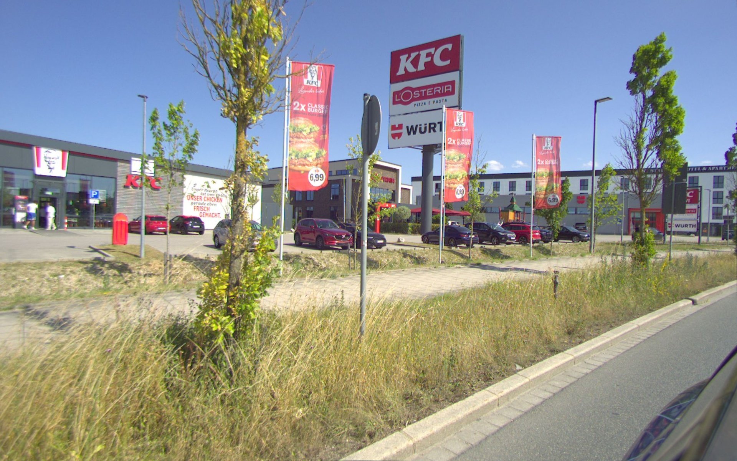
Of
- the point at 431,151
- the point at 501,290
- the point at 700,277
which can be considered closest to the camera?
the point at 501,290

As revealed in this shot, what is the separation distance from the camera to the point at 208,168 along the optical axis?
36891 millimetres

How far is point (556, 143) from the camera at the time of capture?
69.5 ft

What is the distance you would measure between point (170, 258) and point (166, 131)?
3.49 m

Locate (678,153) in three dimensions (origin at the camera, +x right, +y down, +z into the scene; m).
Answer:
(8.04, -1.78, 9.73)

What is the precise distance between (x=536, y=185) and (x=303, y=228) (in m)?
13.4

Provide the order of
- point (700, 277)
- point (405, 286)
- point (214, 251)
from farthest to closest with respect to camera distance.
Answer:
point (214, 251) > point (700, 277) > point (405, 286)

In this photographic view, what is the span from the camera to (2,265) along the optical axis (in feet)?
37.5

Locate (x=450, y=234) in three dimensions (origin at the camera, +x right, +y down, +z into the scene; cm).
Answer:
(600, 59, 2613)

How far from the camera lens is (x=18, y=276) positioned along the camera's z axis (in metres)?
11.1

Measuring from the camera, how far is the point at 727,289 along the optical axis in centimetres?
907

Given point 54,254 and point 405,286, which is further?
point 54,254

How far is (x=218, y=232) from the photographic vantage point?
19293mm

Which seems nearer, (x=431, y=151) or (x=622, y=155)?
(x=622, y=155)

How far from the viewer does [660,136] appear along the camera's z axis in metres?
10.5

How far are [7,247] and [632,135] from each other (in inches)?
913

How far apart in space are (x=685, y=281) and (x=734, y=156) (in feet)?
41.5

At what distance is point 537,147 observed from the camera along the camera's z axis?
21.1m

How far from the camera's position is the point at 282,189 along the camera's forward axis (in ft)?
39.5

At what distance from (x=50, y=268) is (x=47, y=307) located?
8.07m

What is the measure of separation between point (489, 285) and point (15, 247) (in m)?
19.2

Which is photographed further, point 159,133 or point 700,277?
point 159,133

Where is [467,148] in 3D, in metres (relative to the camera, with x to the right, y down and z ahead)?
(4.60, -3.30, 16.86)
